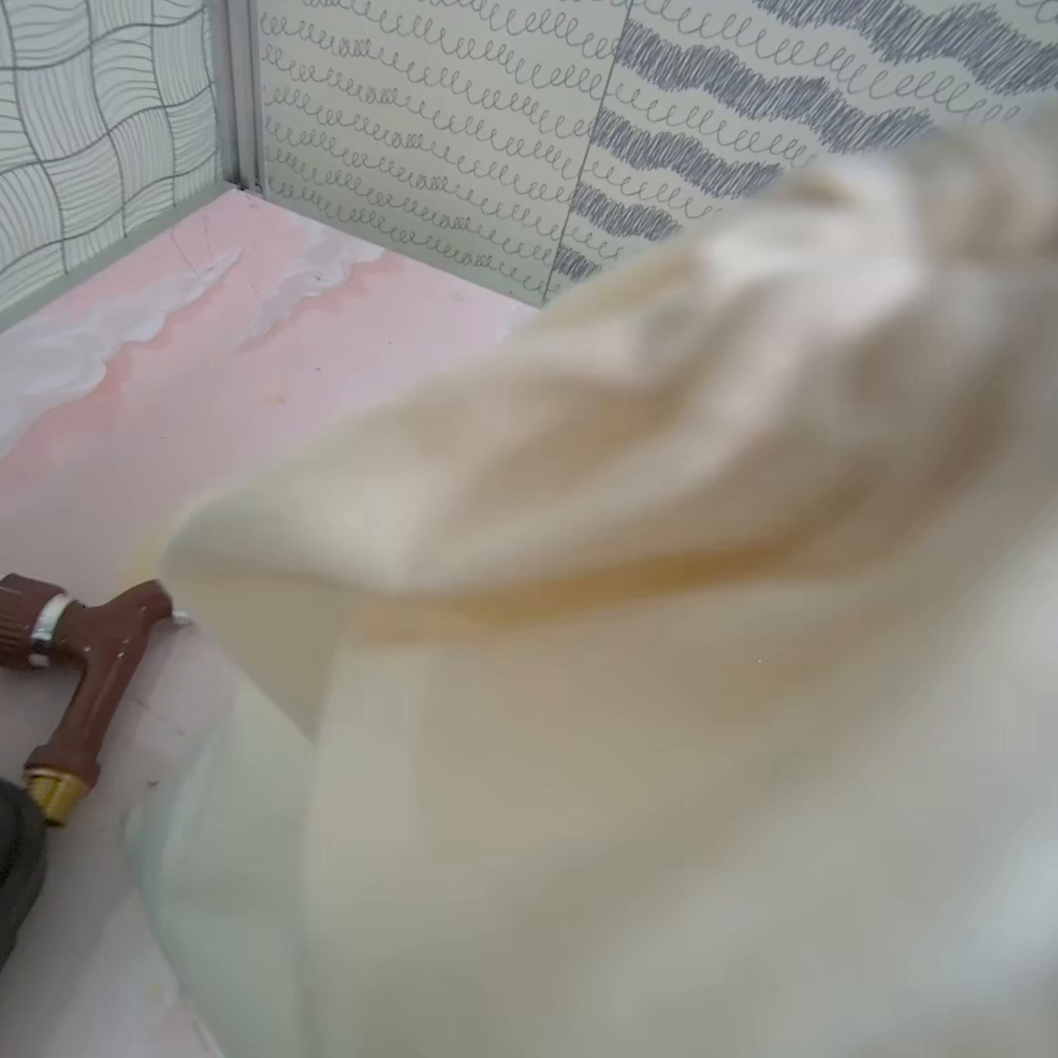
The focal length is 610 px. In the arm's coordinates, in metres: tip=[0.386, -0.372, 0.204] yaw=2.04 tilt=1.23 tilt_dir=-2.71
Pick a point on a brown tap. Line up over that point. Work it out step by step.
Brown tap: at (29, 627)
Spot straight below the gripper: (390, 1005)
Error right in the image: about -0.165 m
Error up in the image: about 0.116 m
Image right, in the arm's axes = (cos(yaw), sin(yaw)) = (cos(2.04), sin(2.04)) = (-0.452, 0.892)
Image up, in the arm's axes = (-sin(yaw), cos(yaw)) = (-0.892, -0.452)
Move = error right * image right + error up * image up = -0.165 * (-0.452, 0.892) + 0.116 * (-0.892, -0.452) = (-0.029, -0.200) m
Goal = tip + move = (0.386, -0.372) + (-0.029, -0.200) = (0.357, -0.572) m
Distance to move = sqrt((-0.029)^2 + (-0.200)^2) = 0.202 m
Lined up before the move (within 0.02 m)? 0.202 >= 0.02, so no
